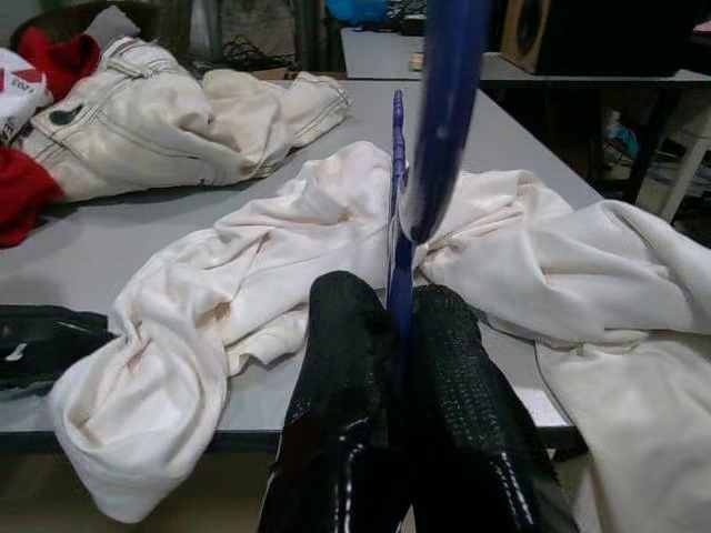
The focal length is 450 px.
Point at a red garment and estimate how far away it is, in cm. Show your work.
Pixel: (68, 61)
Endpoints: (38, 68), (83, 34)
Span in the image = sqrt((83 - 38)**2 + (68 - 34)**2) = 56 px
True span ~ 5.5 cm
Distance from the camera = focal length * true span / span in the image = 450 * 5.5 / 56 = 44.2 cm
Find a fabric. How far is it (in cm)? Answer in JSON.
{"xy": [139, 127], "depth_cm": 35.0}
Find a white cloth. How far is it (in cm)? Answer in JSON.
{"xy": [601, 274], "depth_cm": 22.3}
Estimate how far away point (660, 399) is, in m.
0.201
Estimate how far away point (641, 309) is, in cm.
21.4
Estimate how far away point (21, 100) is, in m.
0.372
